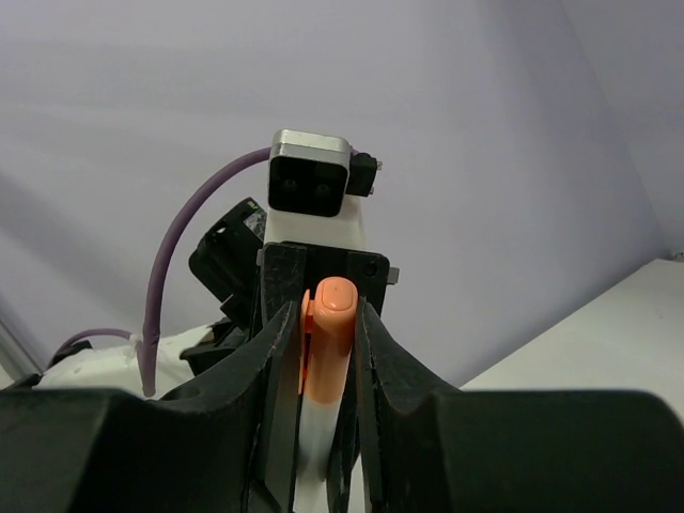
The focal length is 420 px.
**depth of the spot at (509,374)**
Roughly 63.0 cm

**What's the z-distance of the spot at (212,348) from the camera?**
Roughly 31.6 cm

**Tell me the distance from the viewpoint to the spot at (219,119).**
Roughly 58.3 cm

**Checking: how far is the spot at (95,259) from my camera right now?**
Roughly 57.5 cm

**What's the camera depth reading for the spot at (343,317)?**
Roughly 13.3 cm

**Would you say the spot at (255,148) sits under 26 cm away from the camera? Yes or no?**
No

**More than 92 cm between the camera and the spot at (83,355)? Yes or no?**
No

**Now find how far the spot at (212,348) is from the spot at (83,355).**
Roughly 15.8 cm

